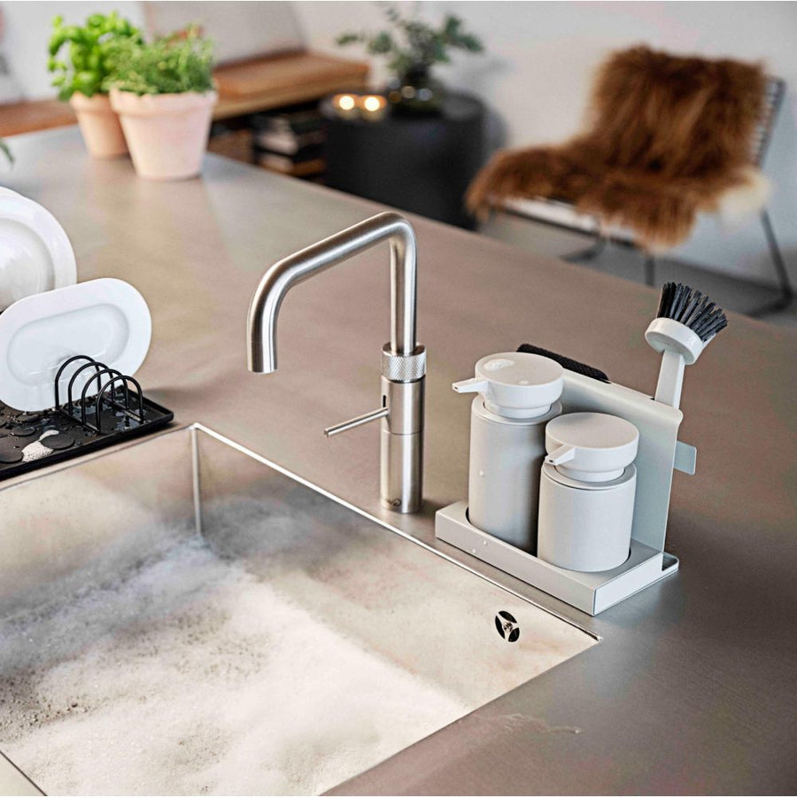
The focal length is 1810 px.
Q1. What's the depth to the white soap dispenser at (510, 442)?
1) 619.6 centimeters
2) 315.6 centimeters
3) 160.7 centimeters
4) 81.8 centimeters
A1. 3) 160.7 centimeters

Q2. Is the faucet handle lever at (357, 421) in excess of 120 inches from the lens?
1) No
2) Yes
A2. 1) No

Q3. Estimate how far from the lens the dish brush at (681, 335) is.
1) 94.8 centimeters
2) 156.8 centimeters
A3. 2) 156.8 centimeters

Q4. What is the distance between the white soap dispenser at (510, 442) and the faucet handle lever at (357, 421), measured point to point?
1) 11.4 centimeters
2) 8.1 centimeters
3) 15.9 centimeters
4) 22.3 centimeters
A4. 3) 15.9 centimeters

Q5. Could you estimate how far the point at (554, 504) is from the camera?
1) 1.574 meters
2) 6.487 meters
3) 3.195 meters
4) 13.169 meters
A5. 1) 1.574 meters

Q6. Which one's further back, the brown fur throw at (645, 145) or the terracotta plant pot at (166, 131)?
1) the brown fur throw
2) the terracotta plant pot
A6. 1) the brown fur throw

